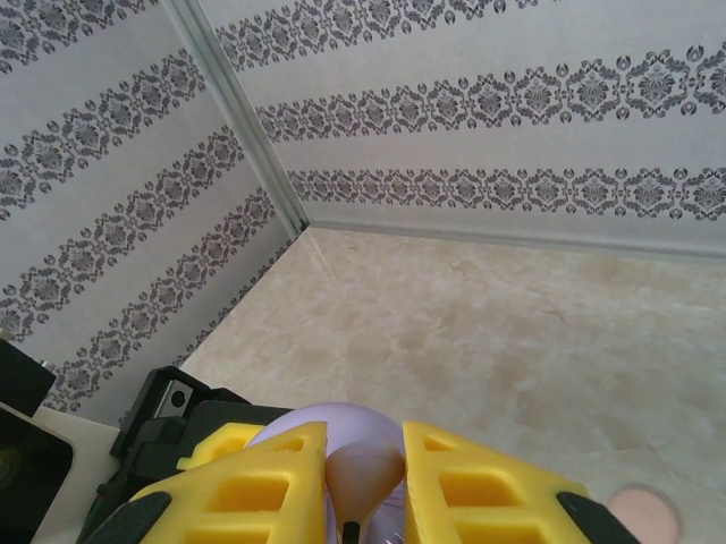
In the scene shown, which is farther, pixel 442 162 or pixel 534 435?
pixel 442 162

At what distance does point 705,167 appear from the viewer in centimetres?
48.4

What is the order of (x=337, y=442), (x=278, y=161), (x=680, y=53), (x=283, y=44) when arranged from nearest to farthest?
(x=337, y=442), (x=680, y=53), (x=283, y=44), (x=278, y=161)

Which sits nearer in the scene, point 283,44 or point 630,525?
point 630,525

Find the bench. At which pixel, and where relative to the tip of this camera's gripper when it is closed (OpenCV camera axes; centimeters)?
[511, 329], offset (18.0, 2.9, 45.3)

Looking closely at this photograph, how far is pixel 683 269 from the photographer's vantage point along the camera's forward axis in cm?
52.2

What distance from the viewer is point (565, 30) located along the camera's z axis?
46.5cm

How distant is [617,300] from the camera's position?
52.3cm

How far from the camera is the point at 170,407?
6.43 inches

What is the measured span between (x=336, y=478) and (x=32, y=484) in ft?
0.27

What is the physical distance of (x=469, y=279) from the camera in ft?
2.09

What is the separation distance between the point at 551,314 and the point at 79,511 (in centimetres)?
51.7

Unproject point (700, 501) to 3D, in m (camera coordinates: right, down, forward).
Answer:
(0.272, 0.182, 0.357)

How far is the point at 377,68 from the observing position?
0.62m

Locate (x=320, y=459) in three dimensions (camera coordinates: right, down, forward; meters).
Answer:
(-0.007, 0.031, 0.074)

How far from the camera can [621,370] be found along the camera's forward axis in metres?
0.46

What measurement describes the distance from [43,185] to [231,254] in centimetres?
32.3

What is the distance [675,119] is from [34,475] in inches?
23.15
